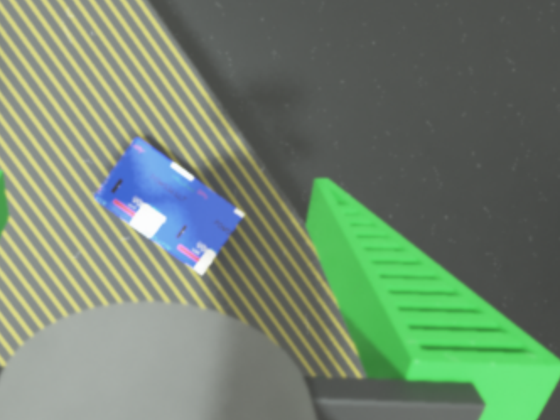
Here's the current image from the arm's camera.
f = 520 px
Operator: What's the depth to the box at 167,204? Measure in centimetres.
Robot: 36.0 centimetres
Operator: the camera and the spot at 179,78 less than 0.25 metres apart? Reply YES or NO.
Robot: NO
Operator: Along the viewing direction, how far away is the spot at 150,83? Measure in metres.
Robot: 0.388 metres
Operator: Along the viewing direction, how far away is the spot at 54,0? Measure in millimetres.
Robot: 356 millimetres
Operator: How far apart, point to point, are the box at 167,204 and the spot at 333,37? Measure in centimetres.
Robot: 83.8 centimetres
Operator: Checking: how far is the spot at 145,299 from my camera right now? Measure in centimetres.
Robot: 40.5 centimetres
